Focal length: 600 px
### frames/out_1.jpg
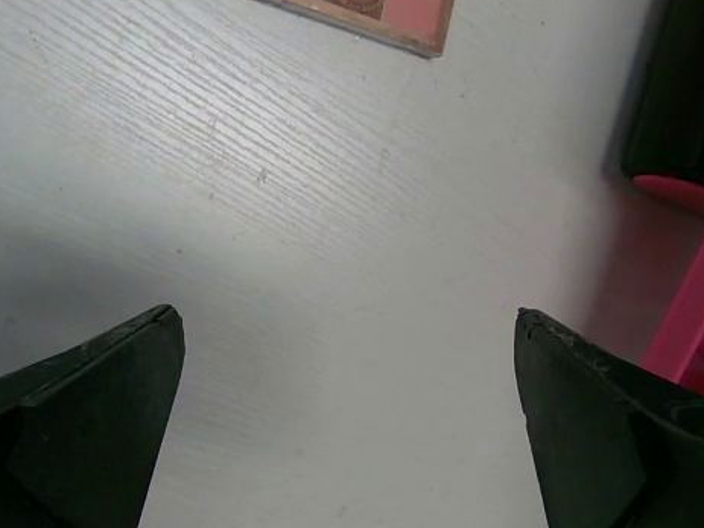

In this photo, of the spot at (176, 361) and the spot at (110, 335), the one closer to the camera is the spot at (110, 335).
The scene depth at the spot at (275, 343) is 305 millimeters.
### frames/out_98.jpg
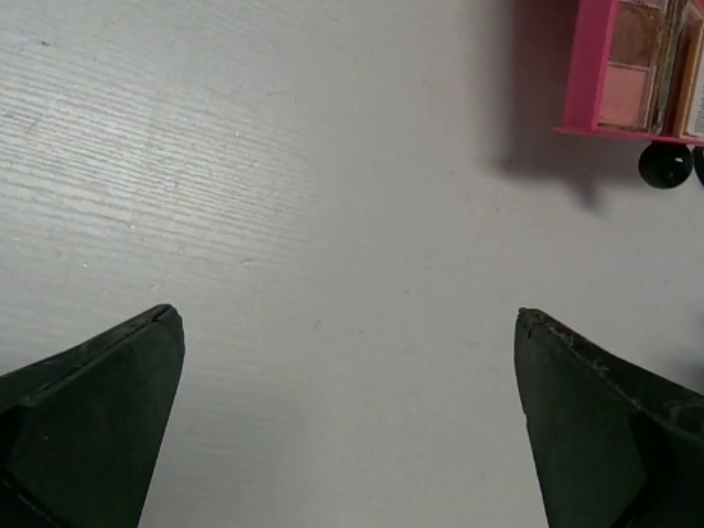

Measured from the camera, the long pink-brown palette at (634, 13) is 313 millimeters away.
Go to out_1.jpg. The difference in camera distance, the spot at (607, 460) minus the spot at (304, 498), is -237 millimeters.
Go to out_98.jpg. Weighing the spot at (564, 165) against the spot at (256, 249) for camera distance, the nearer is the spot at (256, 249).
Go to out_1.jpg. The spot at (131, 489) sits 120 millimeters from the camera.
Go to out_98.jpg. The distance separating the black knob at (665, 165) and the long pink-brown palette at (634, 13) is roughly 92 millimeters.
